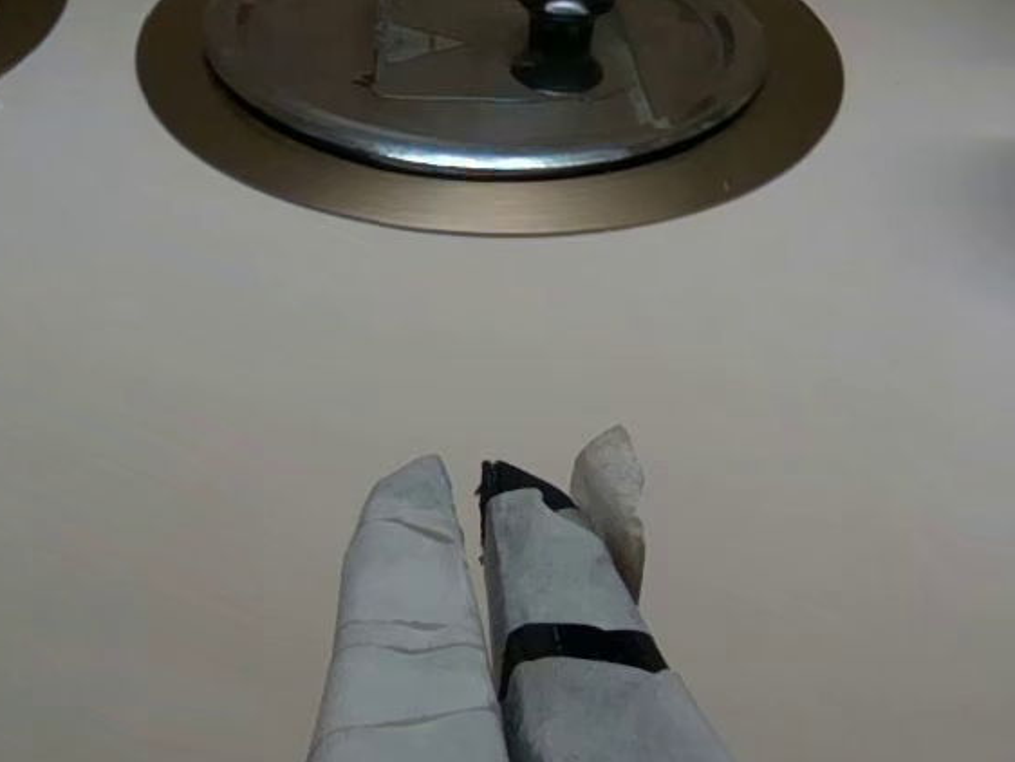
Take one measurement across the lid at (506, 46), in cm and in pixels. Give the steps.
Physical size ≈ 23.8 cm
Opposite edges: (204, 39), (762, 53)
Size in pixels = √((762 - 204)² + (53 - 39)²) = 558 px
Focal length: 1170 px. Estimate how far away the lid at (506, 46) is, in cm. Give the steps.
Distance = focal length · physical size / size in pixels = 1170 · 23.8 / 558 = 49.9 cm
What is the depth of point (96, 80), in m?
0.484
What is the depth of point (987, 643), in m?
0.299
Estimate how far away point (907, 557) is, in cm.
31.8
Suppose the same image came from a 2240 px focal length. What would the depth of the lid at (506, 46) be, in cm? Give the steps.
Distance = focal length · physical size / size in pixels = 2240 · 23.8 / 558 = 95.5 cm
